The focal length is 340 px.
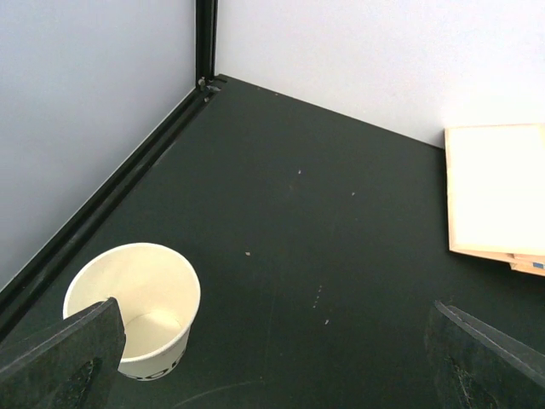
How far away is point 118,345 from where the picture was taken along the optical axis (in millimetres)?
94

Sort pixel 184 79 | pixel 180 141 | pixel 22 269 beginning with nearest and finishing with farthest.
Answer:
pixel 22 269 → pixel 180 141 → pixel 184 79

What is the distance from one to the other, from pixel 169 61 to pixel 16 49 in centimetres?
27.6

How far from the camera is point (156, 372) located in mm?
271

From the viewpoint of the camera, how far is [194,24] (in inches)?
22.80

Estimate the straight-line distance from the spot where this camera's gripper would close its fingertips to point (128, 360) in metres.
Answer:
0.16

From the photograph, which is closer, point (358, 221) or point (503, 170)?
point (358, 221)

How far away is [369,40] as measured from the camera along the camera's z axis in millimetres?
540

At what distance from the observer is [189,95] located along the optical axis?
0.64 metres

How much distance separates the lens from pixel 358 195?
491mm

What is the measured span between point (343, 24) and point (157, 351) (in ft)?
1.76

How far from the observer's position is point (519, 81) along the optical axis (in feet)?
1.70

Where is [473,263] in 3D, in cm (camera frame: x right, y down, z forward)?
(27.1, 7.6, 44.6)

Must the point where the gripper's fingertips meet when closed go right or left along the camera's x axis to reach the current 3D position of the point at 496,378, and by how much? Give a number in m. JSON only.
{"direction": "right", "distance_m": 0.044}

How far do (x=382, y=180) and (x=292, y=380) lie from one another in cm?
33.2

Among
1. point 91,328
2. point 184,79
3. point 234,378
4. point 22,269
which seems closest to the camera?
point 91,328

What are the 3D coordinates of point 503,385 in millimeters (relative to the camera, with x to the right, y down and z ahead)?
(45, 35, 64)

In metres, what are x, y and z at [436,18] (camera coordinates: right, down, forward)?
(0.243, -0.281, 0.492)

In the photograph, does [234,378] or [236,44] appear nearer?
[234,378]

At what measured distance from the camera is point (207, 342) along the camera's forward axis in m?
0.32

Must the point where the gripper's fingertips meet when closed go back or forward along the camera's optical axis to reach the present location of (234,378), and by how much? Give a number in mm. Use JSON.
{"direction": "forward", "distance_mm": 211}

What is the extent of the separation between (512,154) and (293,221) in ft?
1.23

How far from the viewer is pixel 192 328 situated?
1.081ft

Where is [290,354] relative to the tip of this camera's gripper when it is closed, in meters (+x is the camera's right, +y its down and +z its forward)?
(0.017, 0.112, 0.234)

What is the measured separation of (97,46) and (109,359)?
0.40 m

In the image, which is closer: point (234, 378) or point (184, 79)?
point (234, 378)

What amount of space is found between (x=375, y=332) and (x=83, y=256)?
327 mm
